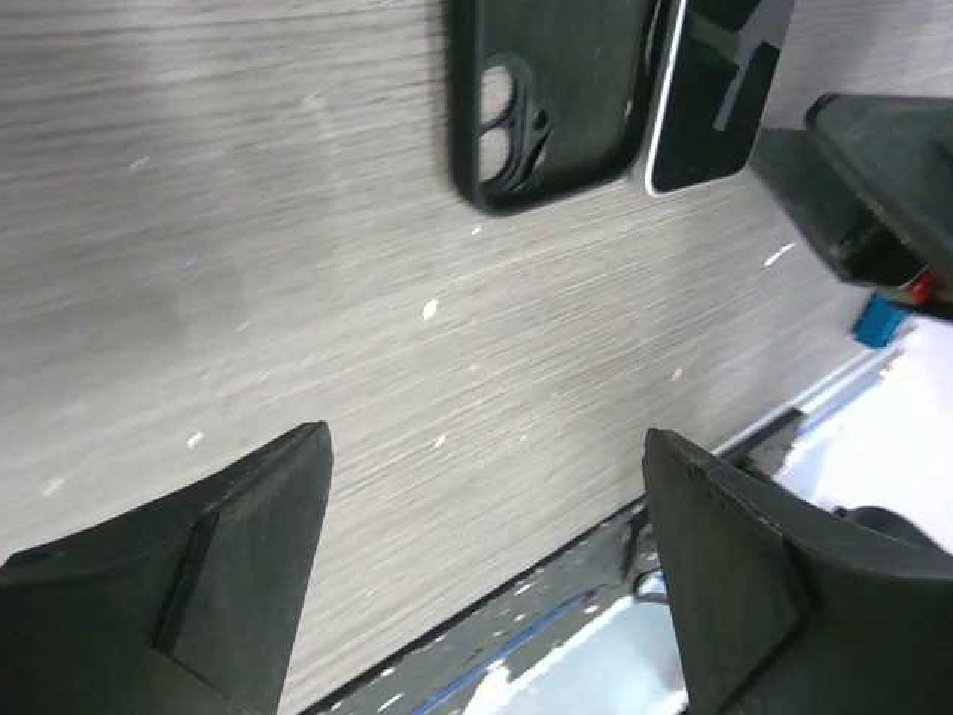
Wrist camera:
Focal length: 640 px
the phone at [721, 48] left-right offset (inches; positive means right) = +3.2
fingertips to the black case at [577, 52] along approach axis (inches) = 4.2
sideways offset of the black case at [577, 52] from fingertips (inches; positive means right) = +1.1
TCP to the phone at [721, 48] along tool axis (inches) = 5.6
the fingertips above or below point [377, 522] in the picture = above
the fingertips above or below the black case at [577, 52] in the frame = below
